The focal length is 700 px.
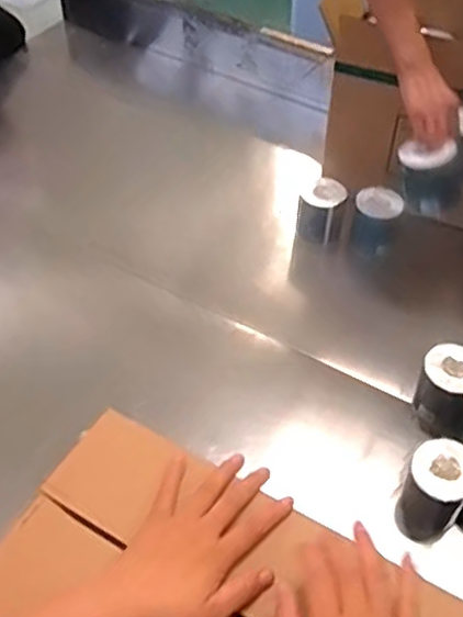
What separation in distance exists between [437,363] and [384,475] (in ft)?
0.67

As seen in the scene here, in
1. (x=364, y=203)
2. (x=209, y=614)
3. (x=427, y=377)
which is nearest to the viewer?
(x=209, y=614)

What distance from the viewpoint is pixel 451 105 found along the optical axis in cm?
109.6

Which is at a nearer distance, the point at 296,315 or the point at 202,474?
the point at 202,474

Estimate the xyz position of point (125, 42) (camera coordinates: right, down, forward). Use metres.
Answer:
(-0.319, -0.804, 2.122)

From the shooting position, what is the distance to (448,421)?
43.47 inches

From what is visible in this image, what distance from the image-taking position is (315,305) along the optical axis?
136.2 cm

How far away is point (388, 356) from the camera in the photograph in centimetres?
138.0

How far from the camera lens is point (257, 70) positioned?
5.656 ft

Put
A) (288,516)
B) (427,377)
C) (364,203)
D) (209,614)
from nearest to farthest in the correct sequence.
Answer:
1. (209,614)
2. (288,516)
3. (427,377)
4. (364,203)

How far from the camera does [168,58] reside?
2.13 meters

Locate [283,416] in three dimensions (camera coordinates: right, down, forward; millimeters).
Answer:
(92, 189, 1219)

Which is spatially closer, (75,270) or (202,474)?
(202,474)

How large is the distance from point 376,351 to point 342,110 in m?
0.63

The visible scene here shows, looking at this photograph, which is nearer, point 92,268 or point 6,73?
point 92,268

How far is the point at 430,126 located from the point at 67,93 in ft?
3.78

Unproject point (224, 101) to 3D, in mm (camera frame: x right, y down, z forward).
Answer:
(-18, -540, 1822)

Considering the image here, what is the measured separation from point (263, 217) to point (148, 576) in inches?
36.64

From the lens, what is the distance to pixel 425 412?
1122mm

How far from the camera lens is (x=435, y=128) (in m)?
1.12

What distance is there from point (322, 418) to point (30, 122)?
4.024 ft

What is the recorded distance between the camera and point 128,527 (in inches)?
22.83

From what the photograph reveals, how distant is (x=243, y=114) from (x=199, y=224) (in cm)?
53.6
